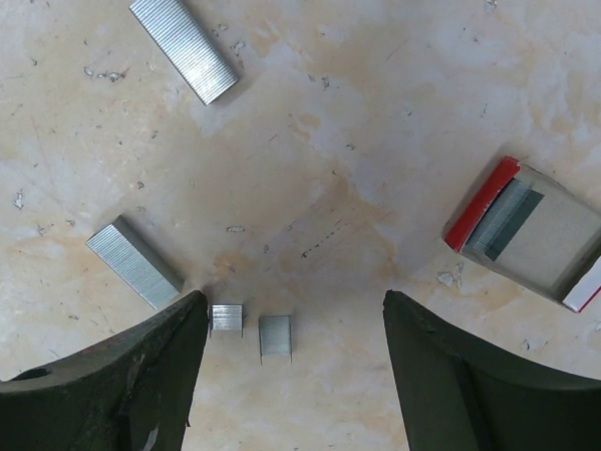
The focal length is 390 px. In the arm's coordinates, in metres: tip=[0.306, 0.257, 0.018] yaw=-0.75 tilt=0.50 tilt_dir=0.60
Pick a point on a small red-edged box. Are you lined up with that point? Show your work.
Small red-edged box: at (525, 228)
Where the gripper would land: (296, 290)
Error right in the picture ≈ 0.089 m
Error up in the picture ≈ 0.024 m
Picture right, in the arm's axes = (cos(yaw), sin(yaw)) = (cos(-0.75), sin(-0.75)) = (0.732, -0.682)
Picture up, in the arm's axes = (-sin(yaw), cos(yaw)) = (0.682, 0.732)
Move = error right · picture right + error up · picture up = 0.089 · (0.732, -0.682) + 0.024 · (0.682, 0.732) = (0.082, -0.043) m
Goal = tip + move = (0.306, 0.257) + (0.082, -0.043) = (0.388, 0.214) m
Distance to move = √(0.082² + (-0.043)²) = 0.093 m
Lined up (within 0.02 m)? 0.093 ≥ 0.02, so no
